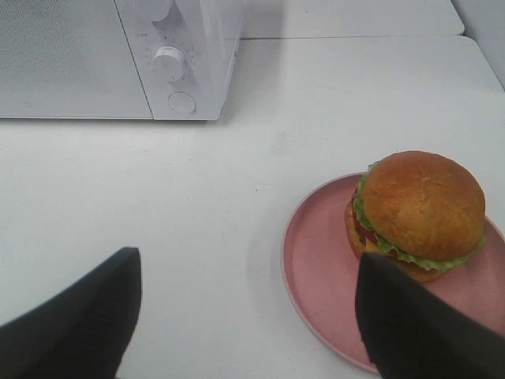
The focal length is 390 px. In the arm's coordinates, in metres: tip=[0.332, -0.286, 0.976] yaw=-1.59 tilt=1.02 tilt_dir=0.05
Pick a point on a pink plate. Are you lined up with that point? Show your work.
Pink plate: pixel (316, 269)
Where the gripper would land if lowered straight down: below the image
Error right in the image ≈ 0.042 m
Error up in the image ≈ 0.111 m
Image right, in the arm's axes = (cos(yaw), sin(yaw)) = (cos(-1.59), sin(-1.59)) = (-0.019, -1.000)
Image up, in the arm's axes = (-sin(yaw), cos(yaw)) = (1.000, -0.019)
Move = error right × image right + error up × image up = 0.042 × (-0.019, -1.000) + 0.111 × (1.000, -0.019) = (0.110, -0.044) m
Goal = tip + move = (0.332, -0.286) + (0.110, -0.044) = (0.442, -0.330) m
Distance to move = √(0.110² + (-0.044)²) = 0.118 m
Lined up (within 0.02 m)? 0.118 ≥ 0.02, so no
